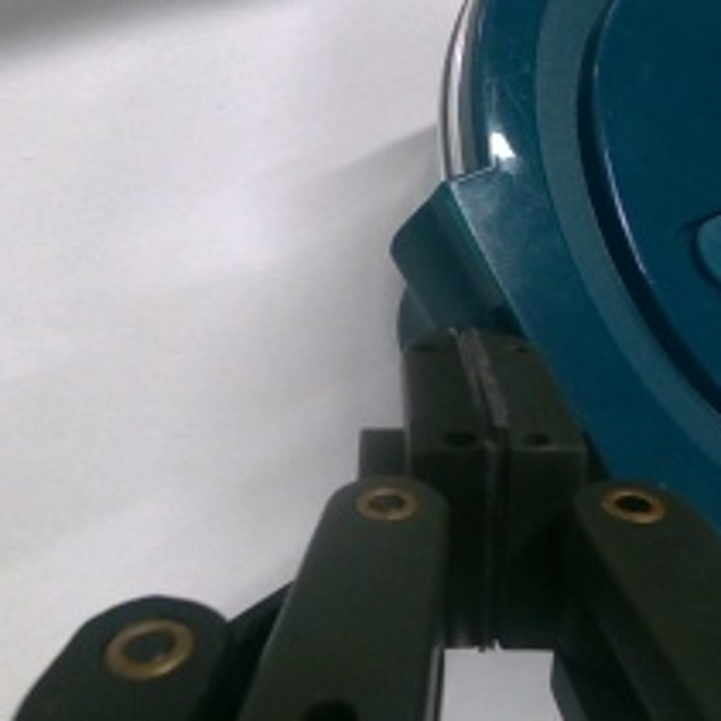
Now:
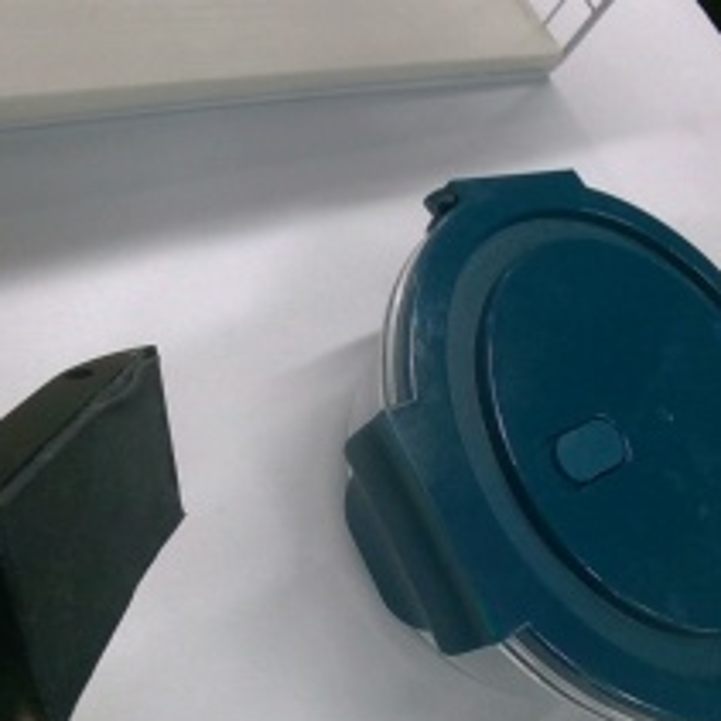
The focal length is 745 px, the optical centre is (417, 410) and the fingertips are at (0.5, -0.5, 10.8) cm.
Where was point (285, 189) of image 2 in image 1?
out of view
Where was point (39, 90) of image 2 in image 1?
out of view
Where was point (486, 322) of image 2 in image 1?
[594, 56]
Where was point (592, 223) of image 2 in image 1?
out of view
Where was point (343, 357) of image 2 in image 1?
[400, 153]
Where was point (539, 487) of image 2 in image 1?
[674, 295]
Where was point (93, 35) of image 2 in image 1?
out of view
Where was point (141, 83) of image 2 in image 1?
out of view
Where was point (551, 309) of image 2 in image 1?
[686, 42]
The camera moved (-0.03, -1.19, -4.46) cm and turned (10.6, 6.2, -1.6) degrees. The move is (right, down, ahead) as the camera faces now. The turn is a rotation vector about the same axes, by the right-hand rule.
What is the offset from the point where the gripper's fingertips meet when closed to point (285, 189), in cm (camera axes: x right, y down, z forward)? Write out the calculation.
In image 1: out of view, so can't triangulate
Depth: about 25.2 cm
Right of the camera = (x - centre x) * depth / focal length = (285 - 417) * 25.2 / 745 = -4.5 cm
Down from the camera = (y - centre y) * depth / focal length = (189 - 410) * 25.2 / 745 = -7.5 cm
Offset = (right, down, depth) - fingertips = (-4.5, -7.5, 25.2) - (0.5, -0.5, 10.8) = (-5.0, -7.0, 14.4) cm
Between the fingers? no
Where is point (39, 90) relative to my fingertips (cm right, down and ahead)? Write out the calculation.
In image 1: out of view, so can't triangulate
Depth: about 20.2 cm
Right of the camera: about -10.4 cm
Down from the camera: about -8.8 cm
Offset = (right, down, depth) - fingertips = (-10.4, -8.8, 20.2) - (0.5, -0.5, 10.8) = (-10.9, -8.3, 9.4) cm
Between the fingers? no
